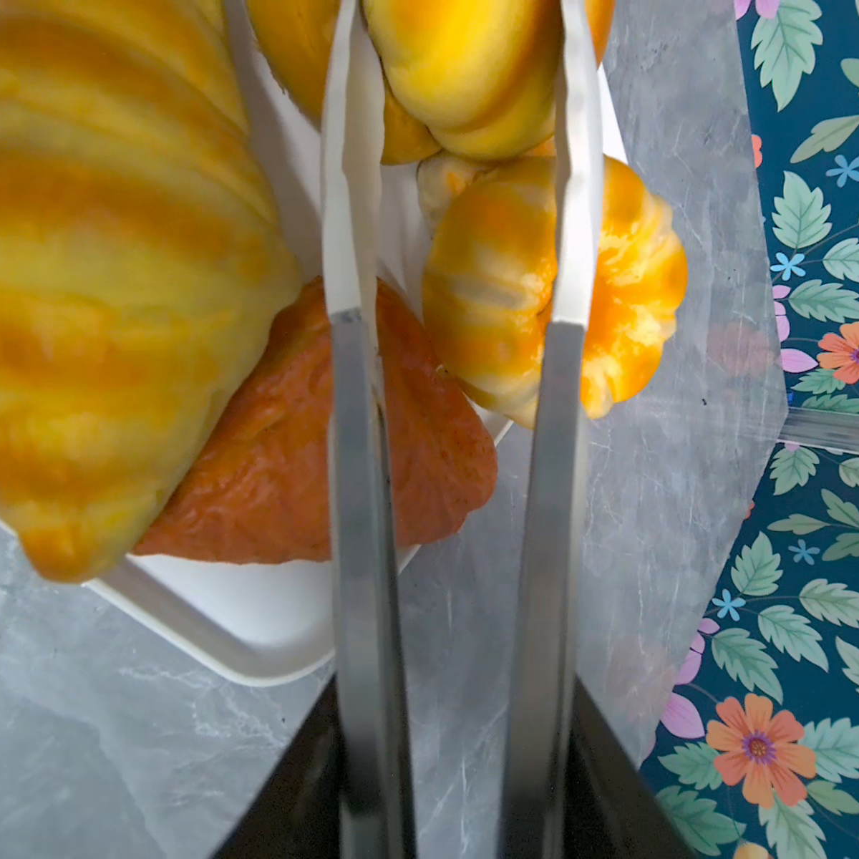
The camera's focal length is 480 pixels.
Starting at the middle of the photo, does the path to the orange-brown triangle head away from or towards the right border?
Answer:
away from
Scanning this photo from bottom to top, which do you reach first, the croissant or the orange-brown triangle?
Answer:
the orange-brown triangle
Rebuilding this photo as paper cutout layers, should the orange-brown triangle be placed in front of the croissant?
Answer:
no
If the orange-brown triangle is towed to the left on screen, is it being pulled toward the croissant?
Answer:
yes
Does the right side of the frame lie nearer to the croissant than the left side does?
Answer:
no
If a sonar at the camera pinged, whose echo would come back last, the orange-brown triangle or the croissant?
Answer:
the orange-brown triangle
